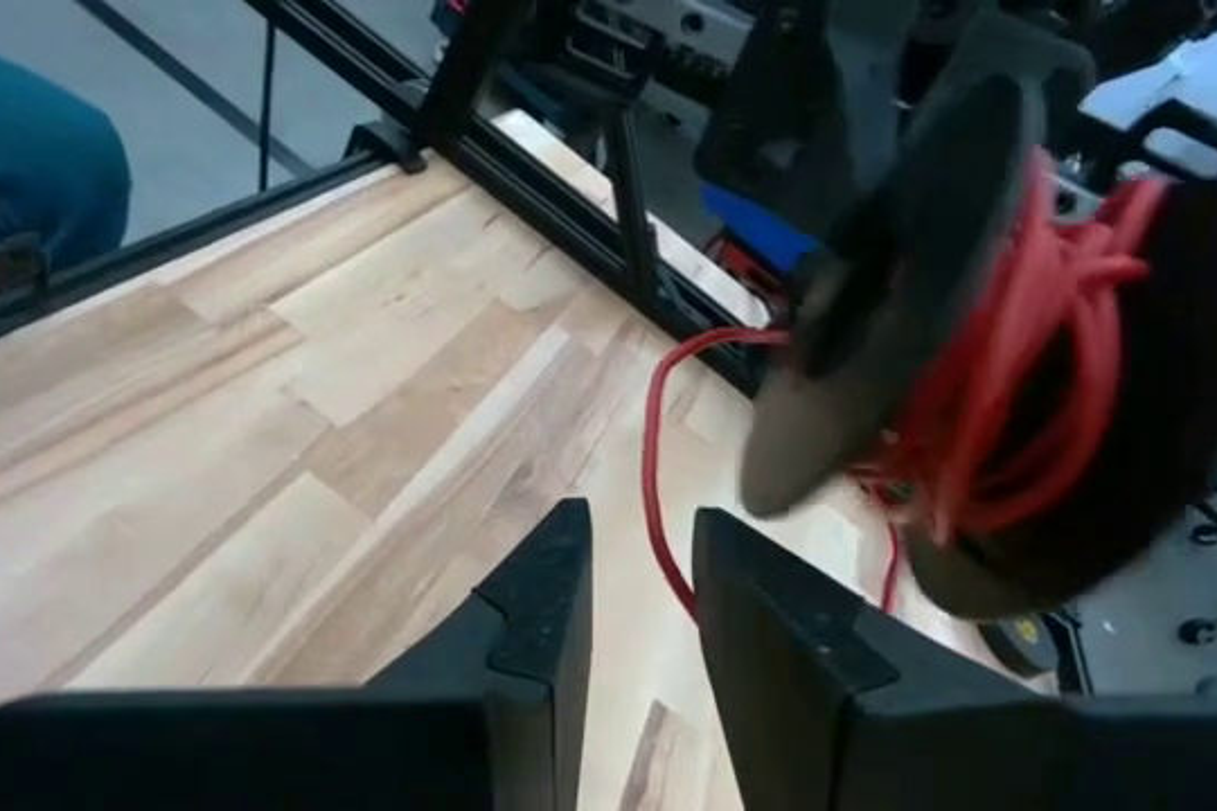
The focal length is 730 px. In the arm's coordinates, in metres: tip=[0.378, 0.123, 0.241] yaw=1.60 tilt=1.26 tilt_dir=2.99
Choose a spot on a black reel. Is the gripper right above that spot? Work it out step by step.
Black reel: at (1186, 339)
Spot straight below the gripper: (647, 533)
Gap right in the picture ≈ 0.030 m
Gap up in the picture ≈ -0.004 m
Picture right, in the arm's axes = (cos(yaw), sin(yaw)) = (cos(1.60), sin(1.60)) = (-0.029, 1.000)
Picture up, in the arm's axes = (-sin(yaw), cos(yaw)) = (-1.000, -0.029)
Move = gap right × picture right + gap up × picture up = 0.030 × (-0.029, 1.000) + (-0.004) × (-1.000, -0.029) = (0.003, 0.030) m
Target = tip + move = (0.378, 0.123) + (0.003, 0.030) = (0.381, 0.153) m
Distance to move = √(0.003² + 0.030²) = 0.030 m
Lined up (within 0.02 m)? 0.030 ≥ 0.02, so no
